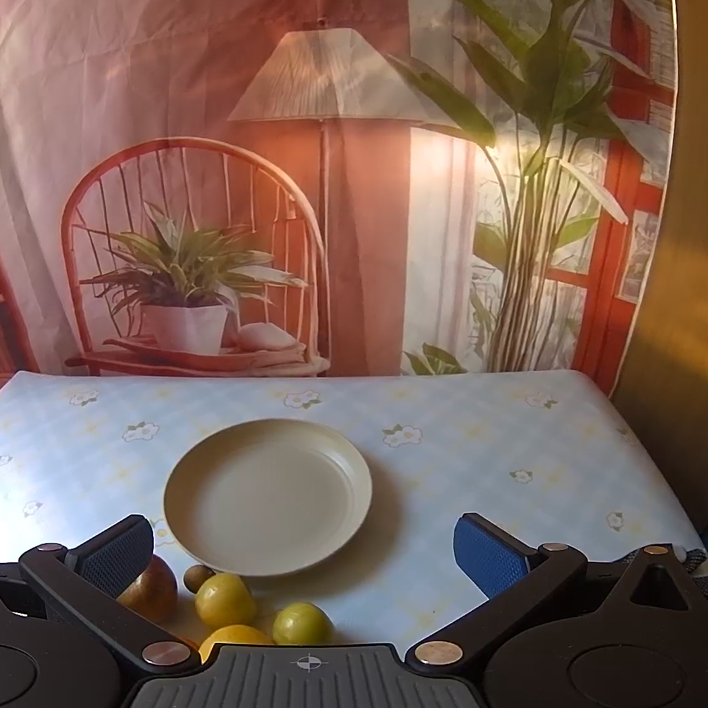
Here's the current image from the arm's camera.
Operator: Find the true width of the plate located at column 264, row 497.
a. 19 cm
b. 41 cm
c. 28 cm
Robot: a
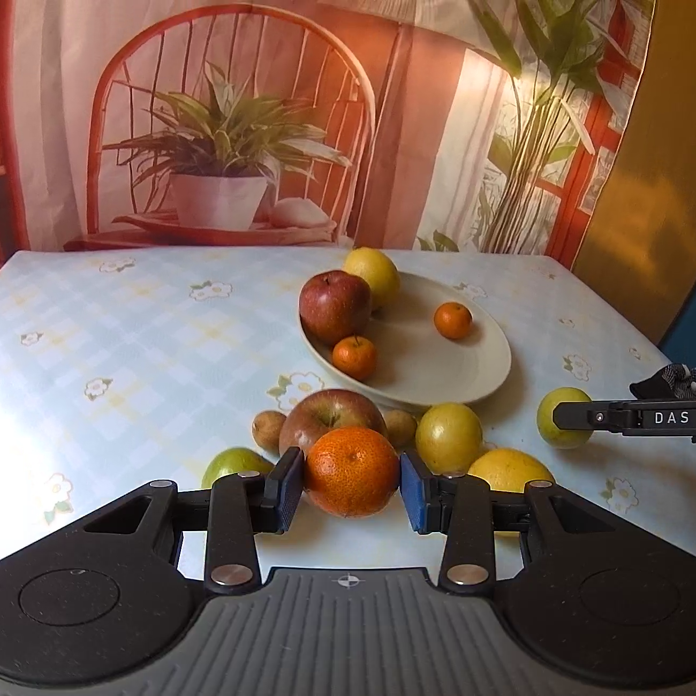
Operator: Find the true width of the big red apple located at column 334, row 303.
a. 16 cm
b. 10 cm
c. 6 cm
d. 27 cm
Robot: c
